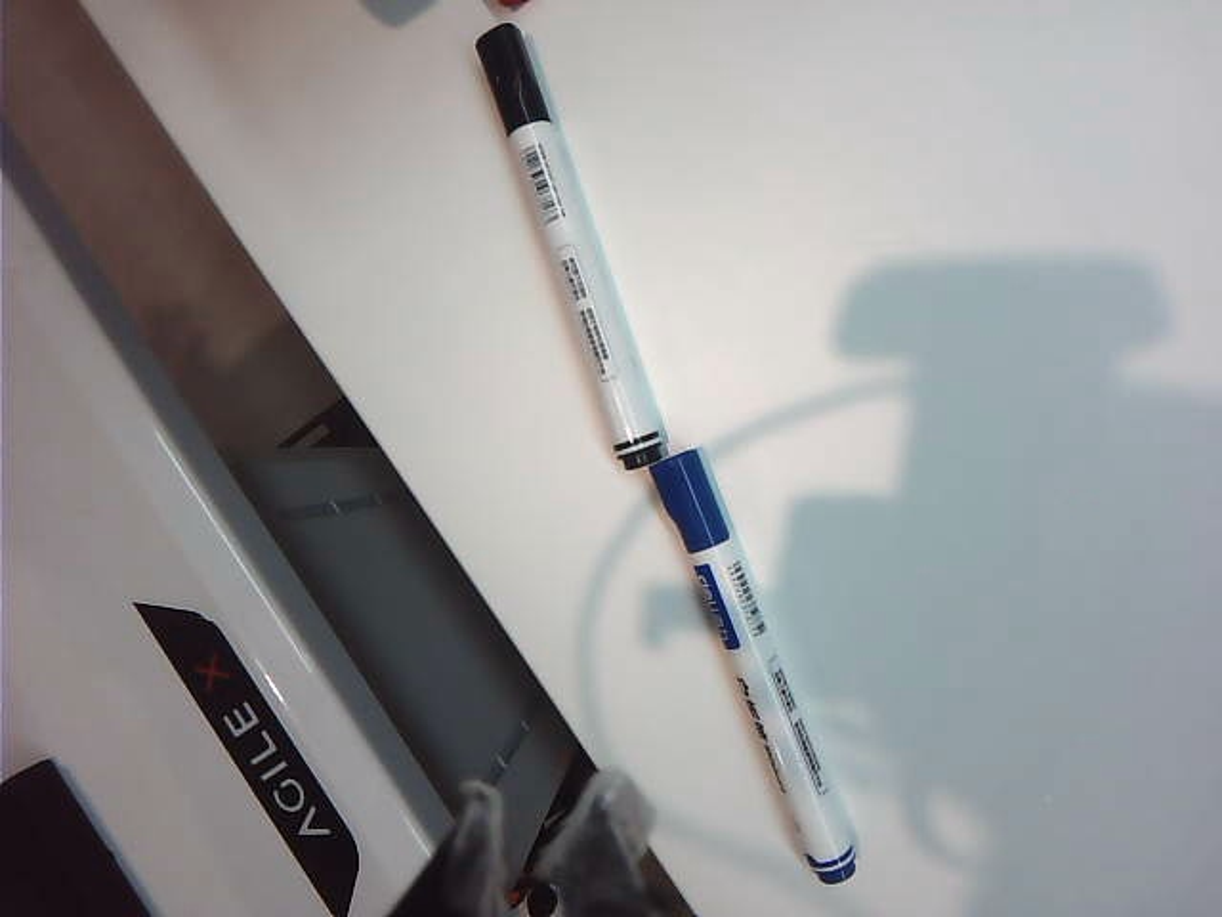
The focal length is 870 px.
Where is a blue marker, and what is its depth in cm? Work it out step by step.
Pixel: (684, 482)
Endpoints: (674, 455), (843, 879)
Size in the image = sqrt((843 - 674)^2 + (879 - 455)^2) = 456 px
Actual size: about 14.6 cm
Depth = focal length * actual size / size in the image = 870 * 14.6 / 456 = 27.9 cm
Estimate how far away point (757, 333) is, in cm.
27.3
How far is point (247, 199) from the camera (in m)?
0.310
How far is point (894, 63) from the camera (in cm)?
25.4
